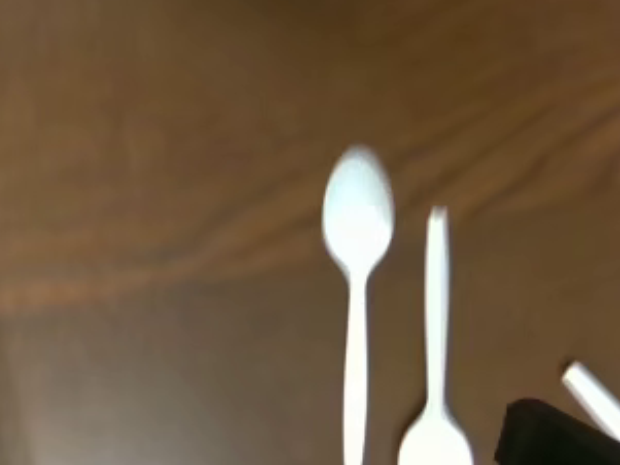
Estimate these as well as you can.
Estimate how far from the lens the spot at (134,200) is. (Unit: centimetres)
35.7cm
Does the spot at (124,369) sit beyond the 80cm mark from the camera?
nope
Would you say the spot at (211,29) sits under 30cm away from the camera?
nope
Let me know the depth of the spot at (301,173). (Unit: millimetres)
371mm
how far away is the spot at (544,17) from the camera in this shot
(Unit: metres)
0.396m
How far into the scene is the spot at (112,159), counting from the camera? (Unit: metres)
0.357m
